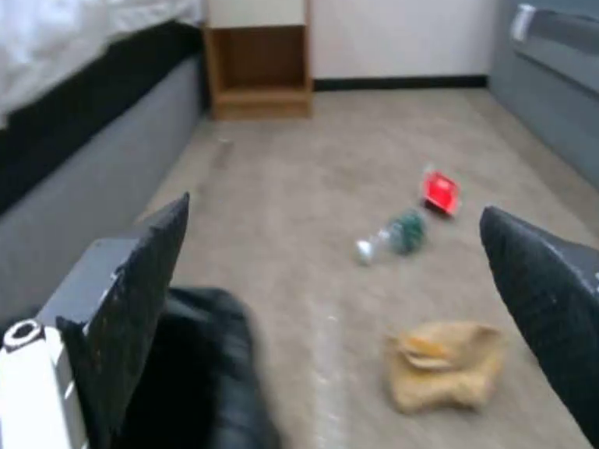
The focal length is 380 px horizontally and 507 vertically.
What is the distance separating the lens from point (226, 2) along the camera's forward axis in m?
1.407

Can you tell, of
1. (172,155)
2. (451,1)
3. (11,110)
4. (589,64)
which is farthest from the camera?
(451,1)

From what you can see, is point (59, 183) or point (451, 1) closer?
point (59, 183)

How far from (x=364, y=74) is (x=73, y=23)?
134.4 cm

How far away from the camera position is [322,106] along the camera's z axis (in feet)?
5.429

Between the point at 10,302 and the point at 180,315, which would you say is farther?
the point at 10,302

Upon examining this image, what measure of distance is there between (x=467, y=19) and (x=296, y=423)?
1639 mm

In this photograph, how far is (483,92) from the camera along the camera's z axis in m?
1.723

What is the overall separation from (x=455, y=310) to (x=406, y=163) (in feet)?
1.813

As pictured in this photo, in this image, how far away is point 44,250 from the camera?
2.267ft

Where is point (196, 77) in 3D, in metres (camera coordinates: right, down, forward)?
(-0.416, -0.447, 1.536)

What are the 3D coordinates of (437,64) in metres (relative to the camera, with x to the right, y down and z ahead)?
(0.645, -0.564, 1.761)

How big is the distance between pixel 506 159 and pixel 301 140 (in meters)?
0.680

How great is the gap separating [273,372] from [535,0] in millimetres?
1545

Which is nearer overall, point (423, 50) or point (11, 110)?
point (11, 110)

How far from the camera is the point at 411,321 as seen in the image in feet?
2.309

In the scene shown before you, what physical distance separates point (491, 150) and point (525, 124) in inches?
9.93

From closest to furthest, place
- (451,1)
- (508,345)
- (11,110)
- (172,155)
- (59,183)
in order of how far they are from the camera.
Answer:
(11,110), (508,345), (59,183), (172,155), (451,1)

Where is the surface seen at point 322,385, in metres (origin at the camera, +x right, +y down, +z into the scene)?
(0.036, 0.194, 0.611)

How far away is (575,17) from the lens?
108.6 centimetres

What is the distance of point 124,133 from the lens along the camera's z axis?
95.8 cm

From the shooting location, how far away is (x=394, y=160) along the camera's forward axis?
122.5 centimetres

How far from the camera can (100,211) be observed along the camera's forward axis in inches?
33.52
